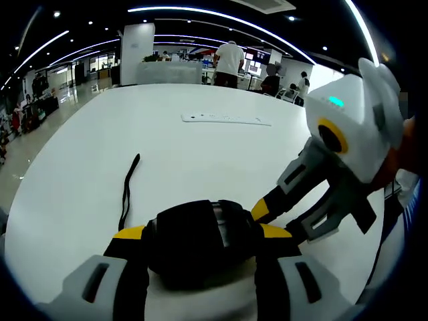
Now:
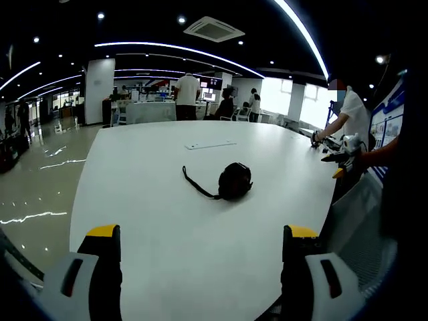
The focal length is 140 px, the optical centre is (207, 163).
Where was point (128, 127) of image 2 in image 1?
[137, 87]
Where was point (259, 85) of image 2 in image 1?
[309, 71]
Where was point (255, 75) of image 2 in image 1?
[305, 59]
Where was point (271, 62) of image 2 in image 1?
[324, 48]
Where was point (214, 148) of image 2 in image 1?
[233, 123]
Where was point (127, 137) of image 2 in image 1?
[124, 97]
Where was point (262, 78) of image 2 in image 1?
[313, 64]
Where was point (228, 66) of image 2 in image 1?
[277, 43]
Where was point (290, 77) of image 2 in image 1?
[342, 70]
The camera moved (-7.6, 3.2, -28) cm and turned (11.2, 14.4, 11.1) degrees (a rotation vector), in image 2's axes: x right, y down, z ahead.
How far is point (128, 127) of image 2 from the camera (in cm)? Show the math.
Match in image 1: (137, 87)
Lens distortion: too large to triangulate
Depth ≈ 92.0 cm
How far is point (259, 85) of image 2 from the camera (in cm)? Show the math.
Match in image 1: (309, 71)
Lens distortion: too large to triangulate
Depth ≈ 565.5 cm
